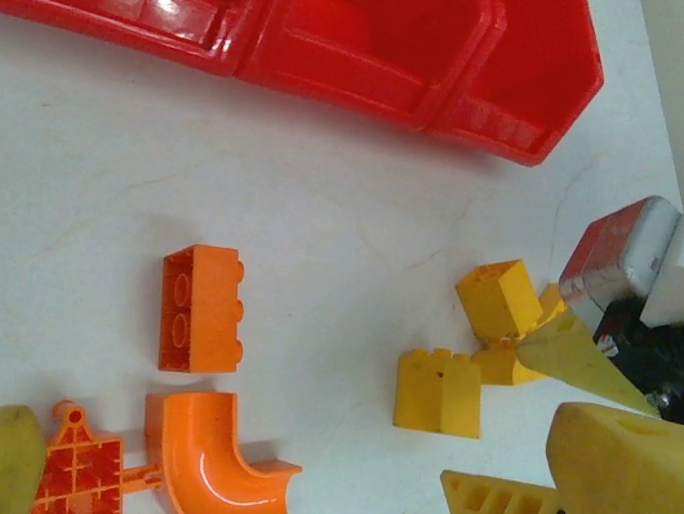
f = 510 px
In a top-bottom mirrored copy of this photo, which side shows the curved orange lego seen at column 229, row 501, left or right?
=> Left
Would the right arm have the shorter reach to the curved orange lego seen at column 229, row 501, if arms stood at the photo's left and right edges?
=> No
